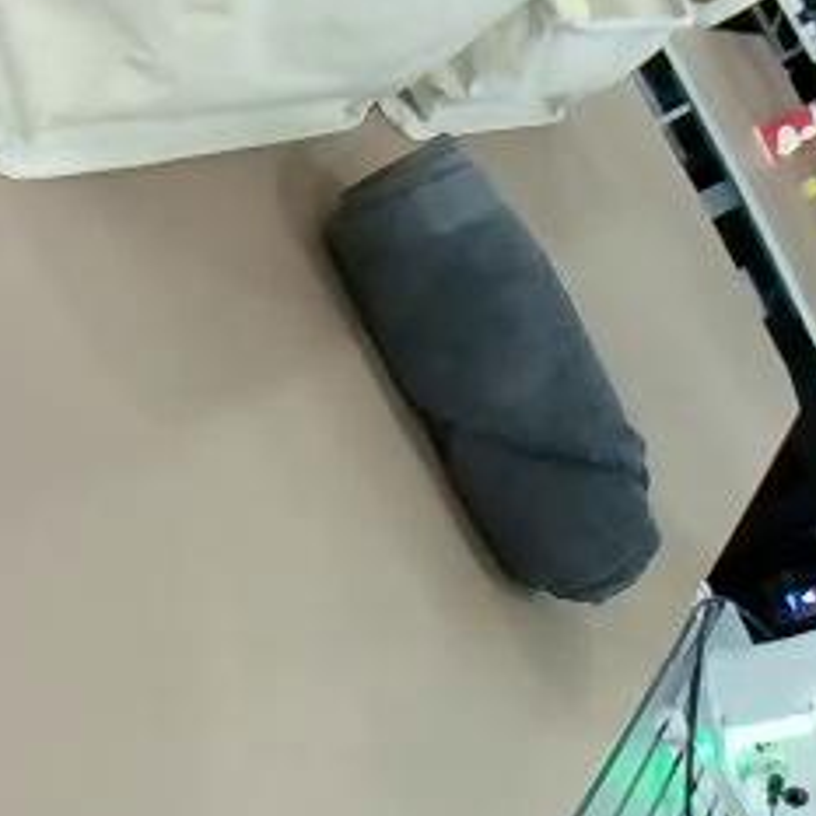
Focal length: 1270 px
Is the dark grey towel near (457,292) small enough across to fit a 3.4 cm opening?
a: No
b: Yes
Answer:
a: No
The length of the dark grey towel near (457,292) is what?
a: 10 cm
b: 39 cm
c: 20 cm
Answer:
c: 20 cm
